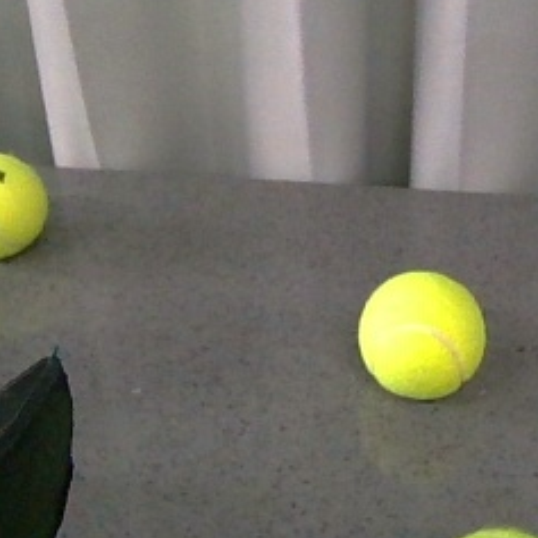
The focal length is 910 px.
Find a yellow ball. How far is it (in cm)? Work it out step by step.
Position in the image: (421, 323)
Edge pixels: (359, 334), (484, 334)
Size in the image = 484 − 359 = 125 px
Real size ≈ 6.6 cm
Distance = focal length × real size ÷ size in the image = 910 × 6.6 ÷ 125 = 48.0 cm
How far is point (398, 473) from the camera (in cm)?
44.6
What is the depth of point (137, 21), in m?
0.66
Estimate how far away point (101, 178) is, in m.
0.70
